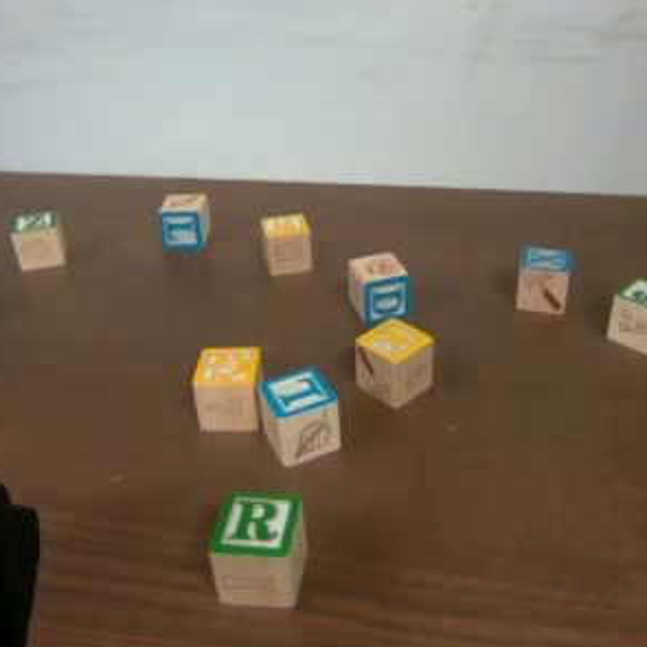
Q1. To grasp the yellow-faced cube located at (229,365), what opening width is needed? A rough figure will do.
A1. Close to 3 centimetres.

